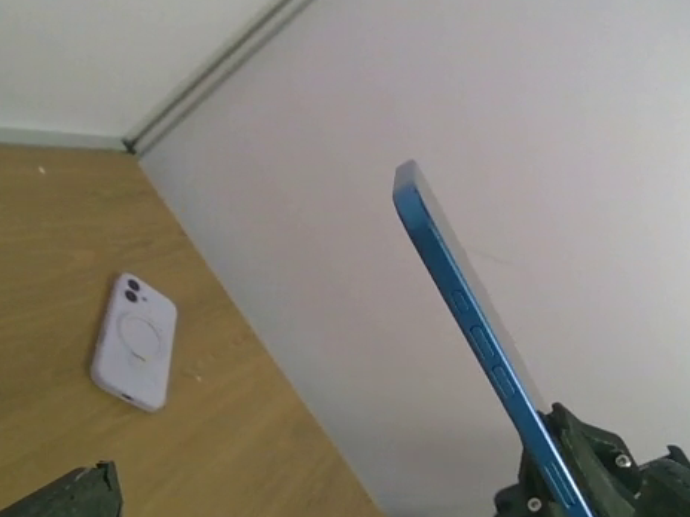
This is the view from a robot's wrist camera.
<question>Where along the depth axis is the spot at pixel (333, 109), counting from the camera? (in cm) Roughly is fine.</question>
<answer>About 79 cm from the camera.</answer>
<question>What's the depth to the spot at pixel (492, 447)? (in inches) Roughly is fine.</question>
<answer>It's roughly 31 in from the lens.</answer>
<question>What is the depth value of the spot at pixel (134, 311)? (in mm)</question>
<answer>Close to 607 mm.</answer>
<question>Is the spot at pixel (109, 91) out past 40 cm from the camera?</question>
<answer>yes</answer>
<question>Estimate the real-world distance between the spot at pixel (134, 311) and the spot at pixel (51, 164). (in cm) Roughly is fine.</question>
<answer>Close to 20 cm.</answer>
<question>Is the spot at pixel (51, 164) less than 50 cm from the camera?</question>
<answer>no</answer>
